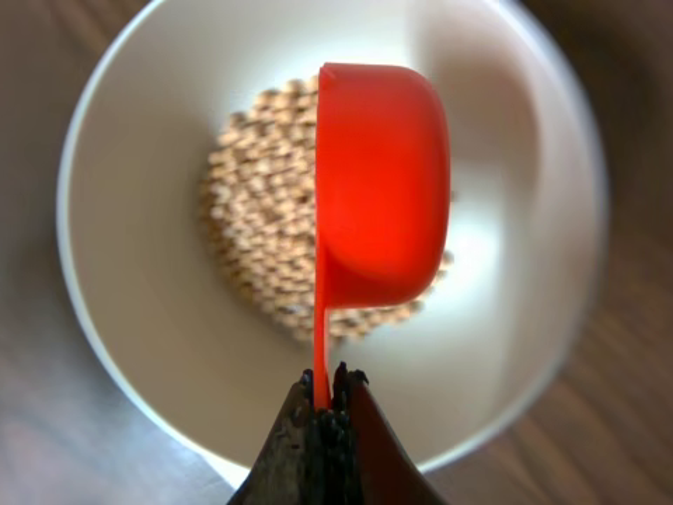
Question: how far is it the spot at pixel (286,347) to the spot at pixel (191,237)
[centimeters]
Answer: About 6.4 centimeters

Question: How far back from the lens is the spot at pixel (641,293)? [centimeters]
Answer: About 21.8 centimeters

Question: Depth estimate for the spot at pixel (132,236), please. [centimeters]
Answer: About 17.1 centimeters

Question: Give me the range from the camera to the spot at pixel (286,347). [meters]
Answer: About 0.200 meters

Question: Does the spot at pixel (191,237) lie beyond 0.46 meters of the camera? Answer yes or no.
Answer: No

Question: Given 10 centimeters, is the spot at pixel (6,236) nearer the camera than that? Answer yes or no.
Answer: No

